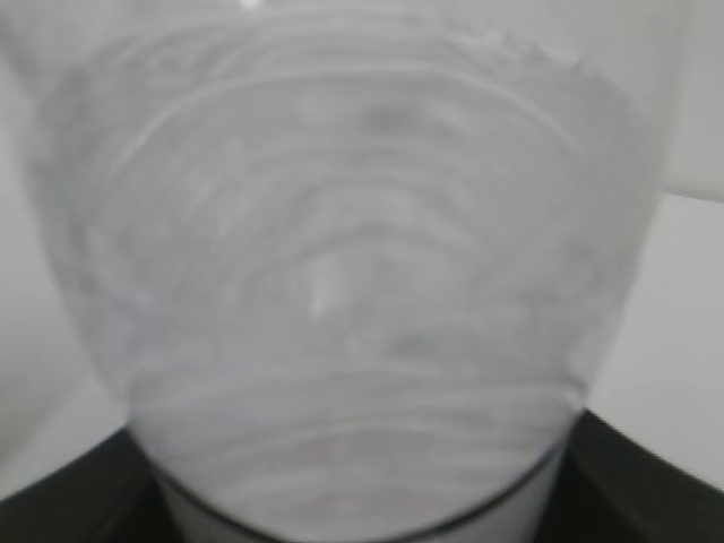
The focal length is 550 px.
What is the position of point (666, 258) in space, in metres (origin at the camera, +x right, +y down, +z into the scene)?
(0.196, 0.005, 0.364)

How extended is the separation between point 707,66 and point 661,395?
9.09 inches

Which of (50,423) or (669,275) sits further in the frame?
(669,275)

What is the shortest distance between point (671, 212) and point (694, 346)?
0.140m

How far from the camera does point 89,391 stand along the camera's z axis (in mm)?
261

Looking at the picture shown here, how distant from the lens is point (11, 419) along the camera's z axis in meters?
0.248

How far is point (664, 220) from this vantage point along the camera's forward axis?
0.399 metres

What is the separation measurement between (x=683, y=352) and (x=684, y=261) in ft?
0.282

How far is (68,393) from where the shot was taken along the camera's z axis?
0.260m

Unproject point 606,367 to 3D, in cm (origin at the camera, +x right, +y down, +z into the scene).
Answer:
(12.5, 6.0, 28.8)

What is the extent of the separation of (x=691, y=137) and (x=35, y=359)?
0.437m

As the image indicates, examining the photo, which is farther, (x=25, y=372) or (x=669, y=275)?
(x=669, y=275)

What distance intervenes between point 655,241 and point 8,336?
1.287ft

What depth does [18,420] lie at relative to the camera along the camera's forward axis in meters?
0.247

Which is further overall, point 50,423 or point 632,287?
point 632,287

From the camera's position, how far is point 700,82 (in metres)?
0.378

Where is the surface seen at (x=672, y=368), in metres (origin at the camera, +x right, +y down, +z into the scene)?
(0.160, 0.061, 0.290)

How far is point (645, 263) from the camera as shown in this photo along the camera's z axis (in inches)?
14.09

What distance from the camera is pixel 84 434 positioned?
0.800ft

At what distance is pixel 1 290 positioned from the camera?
0.311 meters

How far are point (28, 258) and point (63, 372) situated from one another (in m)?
0.099
